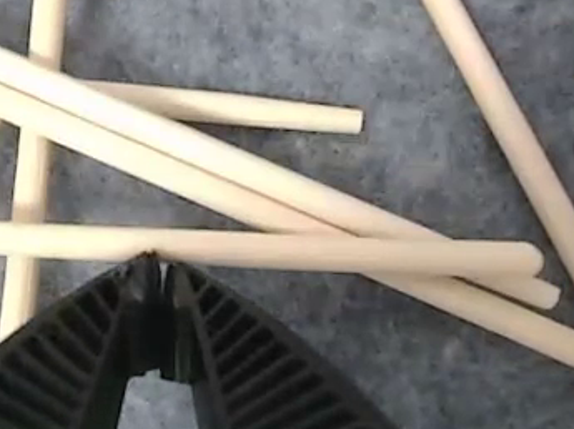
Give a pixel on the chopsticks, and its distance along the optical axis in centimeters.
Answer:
(102, 245), 12.0 centimeters

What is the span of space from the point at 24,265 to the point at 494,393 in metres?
0.085

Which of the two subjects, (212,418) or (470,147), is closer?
(212,418)

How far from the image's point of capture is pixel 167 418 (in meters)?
0.139

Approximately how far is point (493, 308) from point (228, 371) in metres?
0.049

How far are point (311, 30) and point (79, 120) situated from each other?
4.8 centimetres

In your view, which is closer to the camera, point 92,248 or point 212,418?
point 212,418

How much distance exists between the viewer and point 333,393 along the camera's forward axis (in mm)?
98

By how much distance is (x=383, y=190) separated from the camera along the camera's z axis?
13.9 cm

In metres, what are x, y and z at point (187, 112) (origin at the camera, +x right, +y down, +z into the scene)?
(-0.018, -0.019, 0.136)

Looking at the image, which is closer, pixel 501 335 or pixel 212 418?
pixel 212 418

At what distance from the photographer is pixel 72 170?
0.456 ft

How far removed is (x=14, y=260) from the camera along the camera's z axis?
0.129m

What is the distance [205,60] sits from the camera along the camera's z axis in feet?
0.462

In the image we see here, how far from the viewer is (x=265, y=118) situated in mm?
136

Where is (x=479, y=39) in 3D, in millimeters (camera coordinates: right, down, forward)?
(35, -32, 138)

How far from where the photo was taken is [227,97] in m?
0.136

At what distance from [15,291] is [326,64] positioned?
0.070 meters
